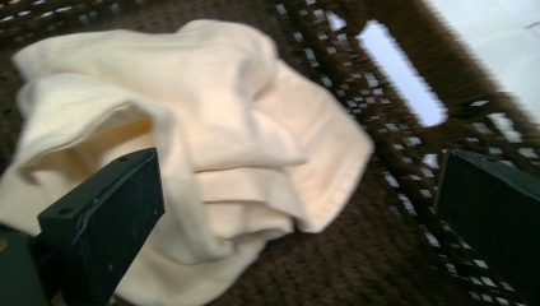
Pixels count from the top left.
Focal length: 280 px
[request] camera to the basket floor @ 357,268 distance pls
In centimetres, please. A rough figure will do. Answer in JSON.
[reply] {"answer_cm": 20}
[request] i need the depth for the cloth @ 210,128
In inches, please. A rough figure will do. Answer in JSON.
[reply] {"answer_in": 5}
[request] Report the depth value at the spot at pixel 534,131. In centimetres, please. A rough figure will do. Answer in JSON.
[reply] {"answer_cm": 13}
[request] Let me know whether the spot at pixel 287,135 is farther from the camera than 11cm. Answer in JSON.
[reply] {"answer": true}
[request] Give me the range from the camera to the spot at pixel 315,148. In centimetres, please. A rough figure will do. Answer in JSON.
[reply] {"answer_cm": 19}
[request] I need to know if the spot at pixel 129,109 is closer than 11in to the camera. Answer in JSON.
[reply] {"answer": true}
